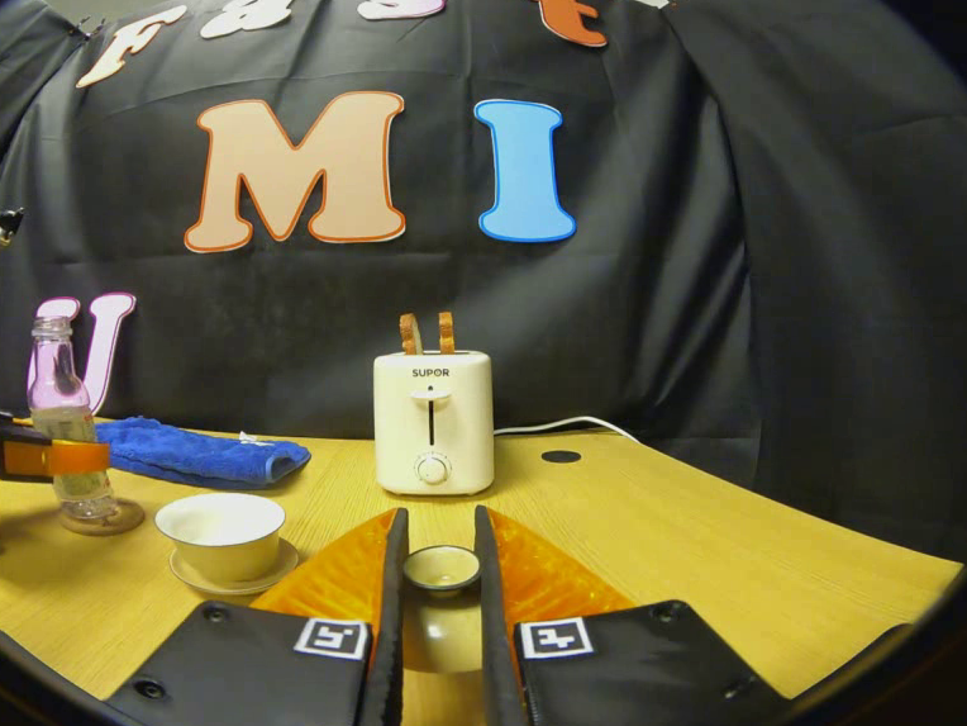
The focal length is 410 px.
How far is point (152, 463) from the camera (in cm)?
38.9
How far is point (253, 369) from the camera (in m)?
0.677
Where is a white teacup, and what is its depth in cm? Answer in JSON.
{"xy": [224, 525], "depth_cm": 23.6}
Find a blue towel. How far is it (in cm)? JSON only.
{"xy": [174, 455], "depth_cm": 40.4}
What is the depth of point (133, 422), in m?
0.499
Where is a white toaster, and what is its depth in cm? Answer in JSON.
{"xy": [432, 385], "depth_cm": 41.8}
